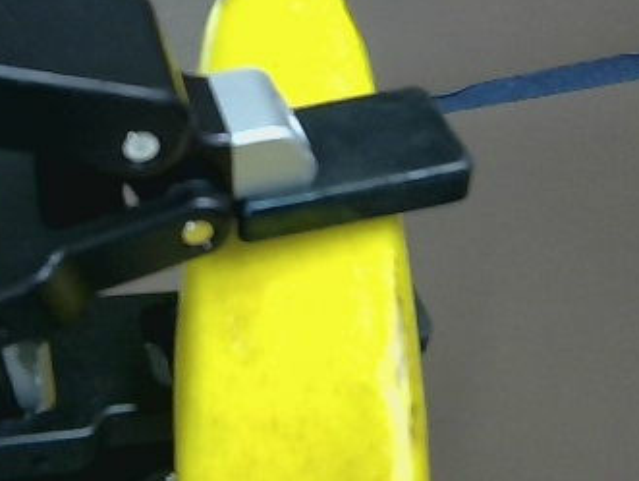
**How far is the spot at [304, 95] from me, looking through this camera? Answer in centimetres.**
~14.0 cm.

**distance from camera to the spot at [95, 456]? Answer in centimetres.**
~15.3 cm.

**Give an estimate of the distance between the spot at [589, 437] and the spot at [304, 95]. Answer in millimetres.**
~217 mm.

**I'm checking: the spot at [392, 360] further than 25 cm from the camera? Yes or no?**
No.

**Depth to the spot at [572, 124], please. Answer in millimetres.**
~327 mm.

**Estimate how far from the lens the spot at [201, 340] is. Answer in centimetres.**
~12.6 cm.

